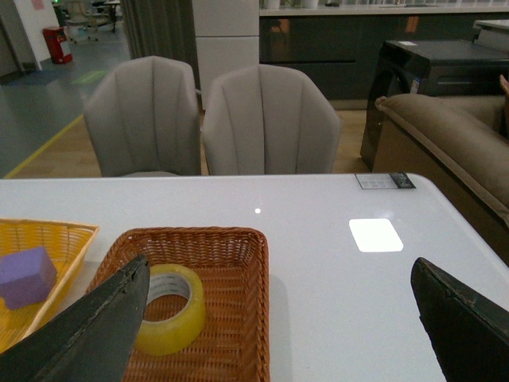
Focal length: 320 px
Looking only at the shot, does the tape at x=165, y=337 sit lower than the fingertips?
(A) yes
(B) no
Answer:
A
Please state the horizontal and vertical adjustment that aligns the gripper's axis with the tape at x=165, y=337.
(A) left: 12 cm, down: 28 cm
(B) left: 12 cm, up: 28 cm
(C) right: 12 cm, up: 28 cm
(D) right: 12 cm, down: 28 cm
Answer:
A
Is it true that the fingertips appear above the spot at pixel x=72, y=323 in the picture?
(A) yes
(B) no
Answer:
A
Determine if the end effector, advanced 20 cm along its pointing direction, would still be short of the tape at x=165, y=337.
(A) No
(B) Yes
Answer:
A
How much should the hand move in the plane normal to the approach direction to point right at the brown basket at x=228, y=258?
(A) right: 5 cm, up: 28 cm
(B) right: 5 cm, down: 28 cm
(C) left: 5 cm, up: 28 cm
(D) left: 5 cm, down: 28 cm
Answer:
D
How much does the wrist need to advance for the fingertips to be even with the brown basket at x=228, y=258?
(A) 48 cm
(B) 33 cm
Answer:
B
